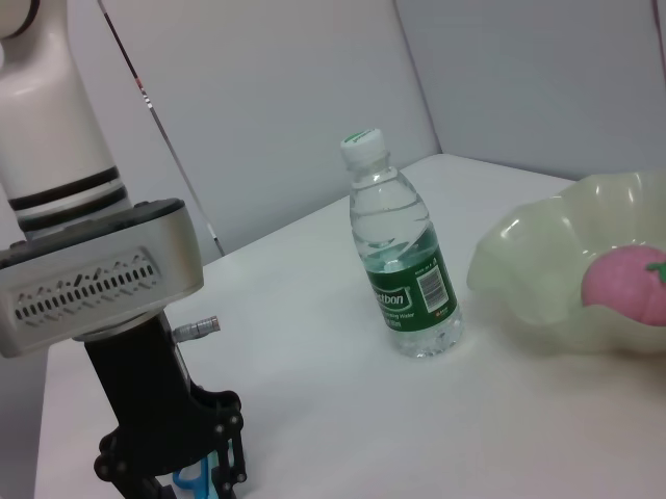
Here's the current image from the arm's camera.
[request] What depth does the camera see the spot at pixel <97, 277> at? (Unit: inches)
[reply] 12.2 in.
[request] If you stretched a string from the spot at pixel <419, 17> straight to the spot at pixel <97, 277>, how long would it be? (Unit: inches)
[reply] 24.8 in.
[request] Which has the larger depth value, the spot at pixel <516, 95> or the spot at pixel <171, 253>?
[reply] The spot at pixel <516, 95>.
